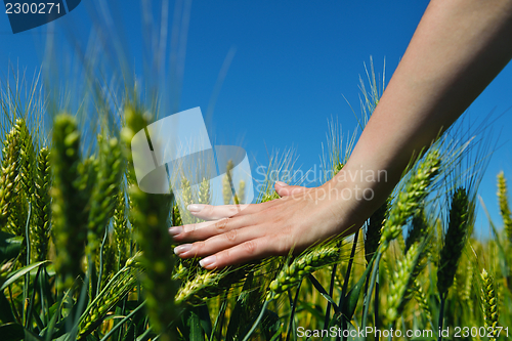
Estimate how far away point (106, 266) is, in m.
0.659
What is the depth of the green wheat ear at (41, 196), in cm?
58.0
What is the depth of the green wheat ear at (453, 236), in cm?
58.7
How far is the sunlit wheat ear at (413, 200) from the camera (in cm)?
52.7
